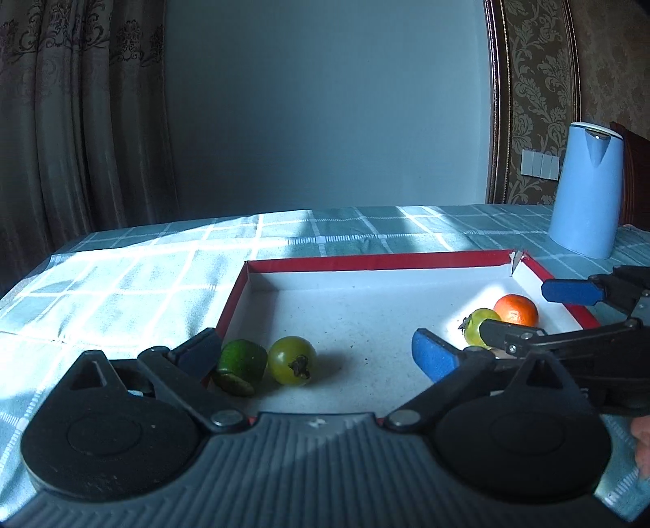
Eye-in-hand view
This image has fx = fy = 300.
- Along the viewing direction, how far away is the green tomato at <292, 356>? Reply in plain English.
- Relative to the camera, the green tomato at <292, 356> sits at a depth of 180 mm.
- Any idea how wide the green tomato at <292, 356> is? Reply in plain English.
- The physical width of the green tomato at <292, 356> comes out to 30 mm.
- What is the depth value of the orange at <513, 308>? Reply in plain English.
- The range from the camera to the orange at <513, 308> is 214 mm.
